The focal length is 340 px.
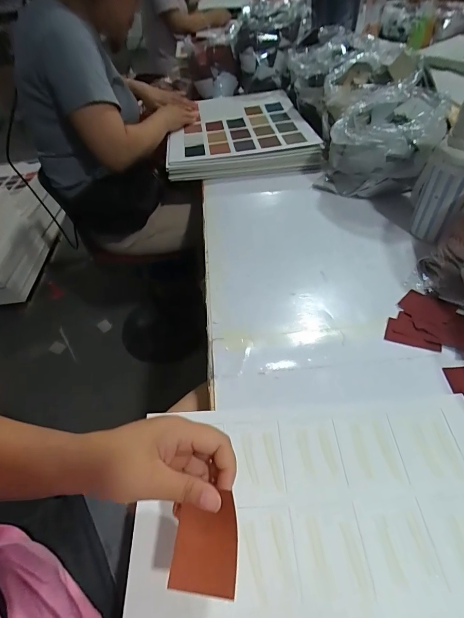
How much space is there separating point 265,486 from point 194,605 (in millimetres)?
108

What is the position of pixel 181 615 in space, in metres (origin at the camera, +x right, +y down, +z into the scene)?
(-0.041, 0.245, 0.270)

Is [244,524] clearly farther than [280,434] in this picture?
No

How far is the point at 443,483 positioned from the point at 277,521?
0.534 feet

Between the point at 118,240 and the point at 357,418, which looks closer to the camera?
the point at 357,418

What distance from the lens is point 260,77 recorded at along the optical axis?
1082 mm

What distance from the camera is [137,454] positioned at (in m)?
0.25

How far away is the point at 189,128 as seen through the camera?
0.93 m

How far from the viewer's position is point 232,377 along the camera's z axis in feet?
1.37

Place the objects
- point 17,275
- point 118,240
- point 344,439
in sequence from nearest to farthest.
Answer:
point 344,439 < point 118,240 < point 17,275

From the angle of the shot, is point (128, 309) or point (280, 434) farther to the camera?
point (128, 309)

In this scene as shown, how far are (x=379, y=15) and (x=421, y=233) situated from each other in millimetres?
1511

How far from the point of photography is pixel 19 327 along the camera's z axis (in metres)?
1.57

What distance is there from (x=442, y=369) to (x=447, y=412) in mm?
58

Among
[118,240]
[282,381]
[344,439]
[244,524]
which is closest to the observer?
[244,524]

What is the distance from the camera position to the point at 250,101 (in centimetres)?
114.6

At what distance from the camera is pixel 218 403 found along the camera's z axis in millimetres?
389

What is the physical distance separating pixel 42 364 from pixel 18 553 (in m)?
1.38

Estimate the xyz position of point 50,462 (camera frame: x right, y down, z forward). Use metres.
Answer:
(-0.136, 0.115, 0.253)

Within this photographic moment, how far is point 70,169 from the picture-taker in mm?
835

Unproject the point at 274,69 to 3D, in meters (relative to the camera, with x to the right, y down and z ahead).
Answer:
(0.133, -0.751, 1.057)

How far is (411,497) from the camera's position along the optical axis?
1.044 ft

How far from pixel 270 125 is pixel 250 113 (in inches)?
3.97
